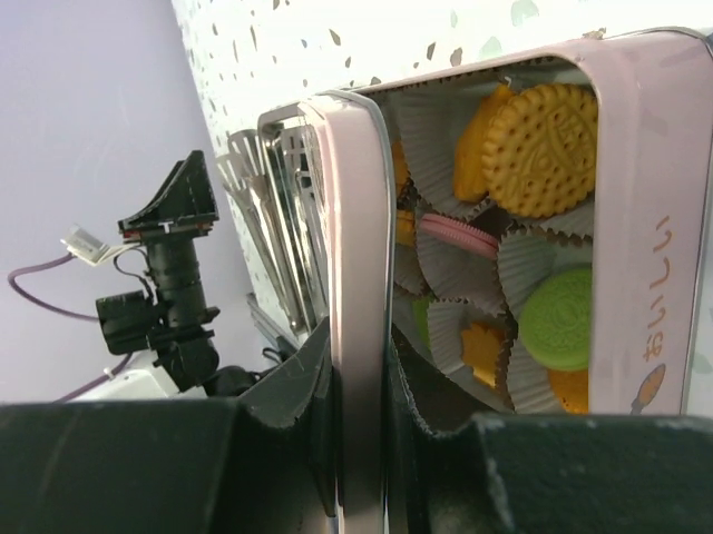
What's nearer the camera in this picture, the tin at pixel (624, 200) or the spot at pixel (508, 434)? the spot at pixel (508, 434)
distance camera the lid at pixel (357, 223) 89 mm
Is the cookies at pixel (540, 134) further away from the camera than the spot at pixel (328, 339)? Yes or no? yes
